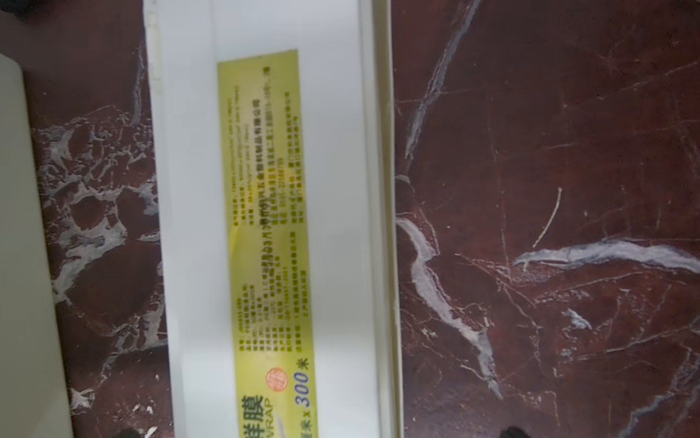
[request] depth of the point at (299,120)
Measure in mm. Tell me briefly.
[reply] It's 126 millimetres away.
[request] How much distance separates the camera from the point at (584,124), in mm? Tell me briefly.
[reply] Its depth is about 217 millimetres.
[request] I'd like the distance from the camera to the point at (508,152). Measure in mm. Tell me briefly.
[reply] Somewhere near 218 millimetres.
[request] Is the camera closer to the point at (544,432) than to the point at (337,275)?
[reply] No.
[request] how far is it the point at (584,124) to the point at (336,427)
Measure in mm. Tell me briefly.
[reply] Around 202 millimetres, point to point.
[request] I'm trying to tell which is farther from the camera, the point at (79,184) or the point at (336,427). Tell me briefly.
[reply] The farther one is the point at (79,184).
